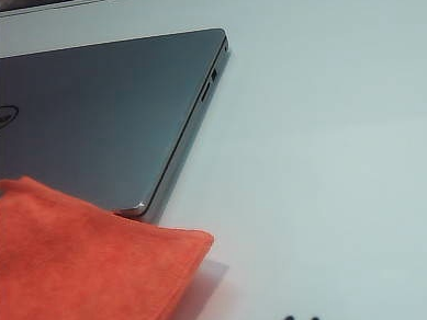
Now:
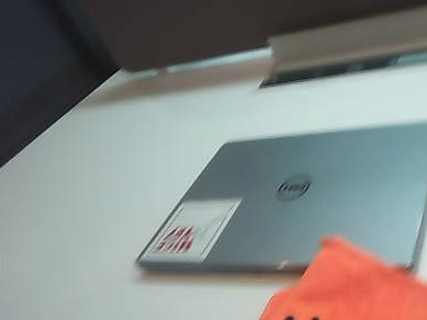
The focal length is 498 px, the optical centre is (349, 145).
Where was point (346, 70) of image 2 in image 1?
out of view
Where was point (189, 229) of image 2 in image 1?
out of view
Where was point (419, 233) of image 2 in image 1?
[168, 164]
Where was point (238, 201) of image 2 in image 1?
out of view
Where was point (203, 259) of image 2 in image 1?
out of view
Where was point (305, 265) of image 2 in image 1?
out of view
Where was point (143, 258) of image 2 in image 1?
out of view
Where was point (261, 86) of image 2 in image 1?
out of view
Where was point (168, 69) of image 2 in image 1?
out of view
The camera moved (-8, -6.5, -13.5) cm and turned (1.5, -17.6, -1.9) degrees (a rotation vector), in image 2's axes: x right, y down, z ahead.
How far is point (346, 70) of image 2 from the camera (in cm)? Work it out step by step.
In image 1: out of view, so can't triangulate
Depth ≈ 86.3 cm
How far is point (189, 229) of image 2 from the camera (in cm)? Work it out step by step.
In image 1: out of view, so can't triangulate
Depth ≈ 57.9 cm
